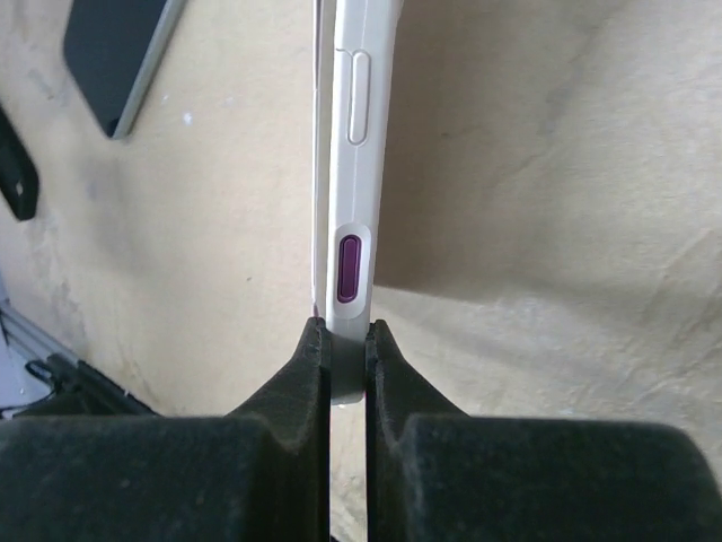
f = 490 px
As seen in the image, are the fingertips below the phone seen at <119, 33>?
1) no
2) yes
2
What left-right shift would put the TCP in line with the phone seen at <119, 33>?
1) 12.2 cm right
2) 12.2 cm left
2
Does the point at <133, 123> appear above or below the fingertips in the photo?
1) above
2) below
1
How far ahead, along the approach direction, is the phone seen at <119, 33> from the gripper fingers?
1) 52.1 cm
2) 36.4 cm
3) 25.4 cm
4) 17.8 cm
4
